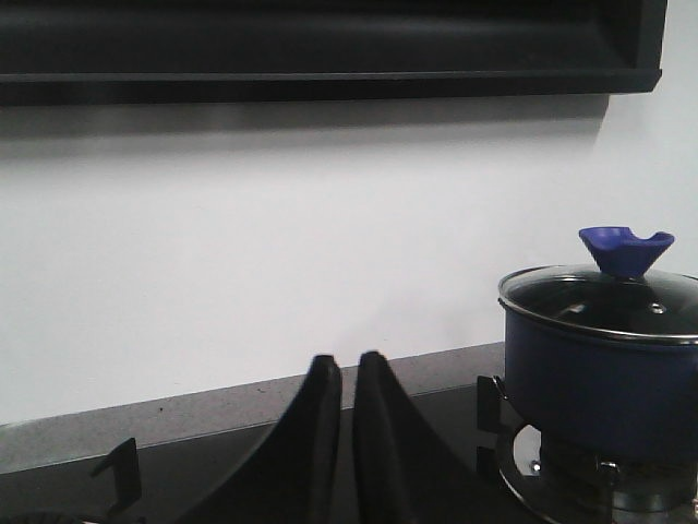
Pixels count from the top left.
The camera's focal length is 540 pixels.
Q: Is the dark hood near (328,45) at a shallower depth than the spot at pixel (413,189)? (yes/no)
A: Yes
Q: What's the depth to the spot at pixel (37,30) in cm?
A: 43.6 centimetres
Q: I need the actual distance from the dark hood near (328,45) to the spot at pixel (110,183), not the on-screen one. Use cm.
A: 24.2 centimetres
Q: Ranking the spot at pixel (664,430) and the spot at pixel (444,20) by distance from the camera, which comes out farther?
A: The spot at pixel (444,20)
